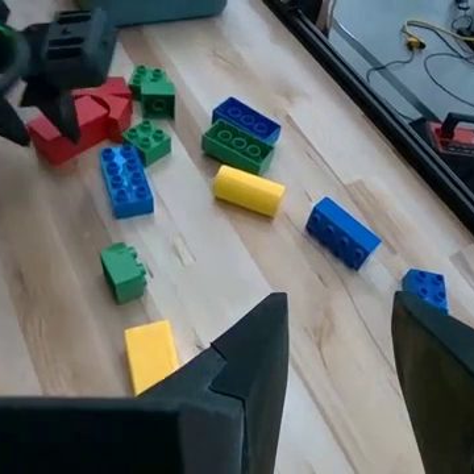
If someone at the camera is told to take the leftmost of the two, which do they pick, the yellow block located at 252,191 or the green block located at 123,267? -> the green block
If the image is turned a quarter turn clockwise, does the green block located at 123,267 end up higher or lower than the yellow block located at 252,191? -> higher
